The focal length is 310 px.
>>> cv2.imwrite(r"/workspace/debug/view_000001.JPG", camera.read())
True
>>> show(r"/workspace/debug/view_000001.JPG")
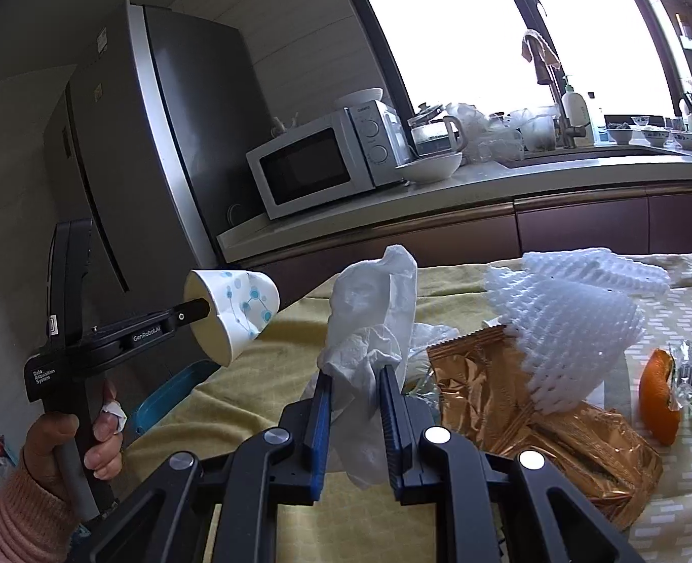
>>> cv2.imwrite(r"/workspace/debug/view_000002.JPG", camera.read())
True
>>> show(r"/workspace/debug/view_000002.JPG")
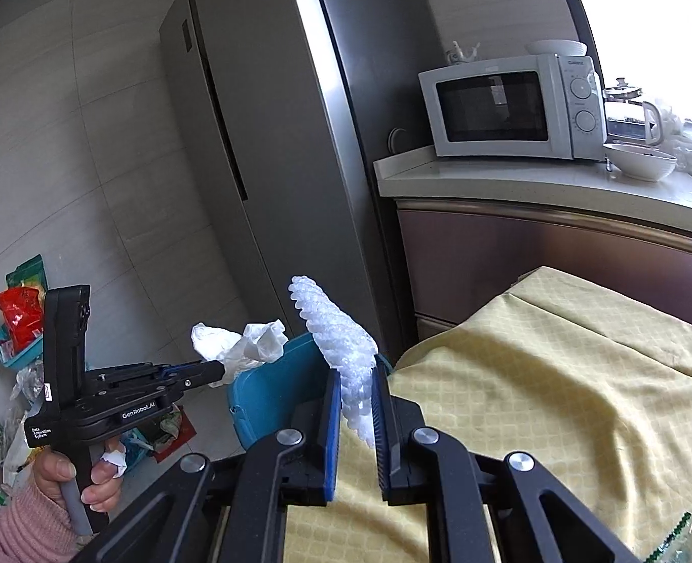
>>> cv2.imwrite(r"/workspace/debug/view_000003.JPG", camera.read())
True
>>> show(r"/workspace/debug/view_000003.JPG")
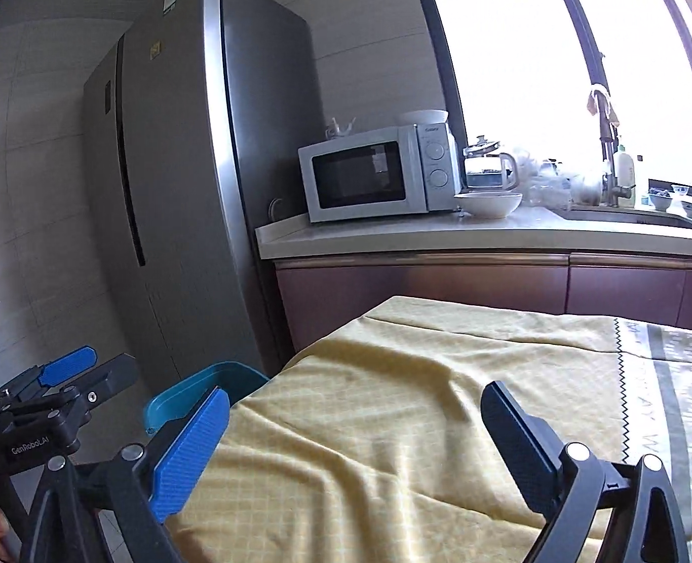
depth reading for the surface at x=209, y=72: 24 inches.
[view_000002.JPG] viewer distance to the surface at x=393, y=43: 27 inches.
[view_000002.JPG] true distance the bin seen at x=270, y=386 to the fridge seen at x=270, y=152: 24 inches.
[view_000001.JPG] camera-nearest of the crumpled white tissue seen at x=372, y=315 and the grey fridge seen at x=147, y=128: The crumpled white tissue.
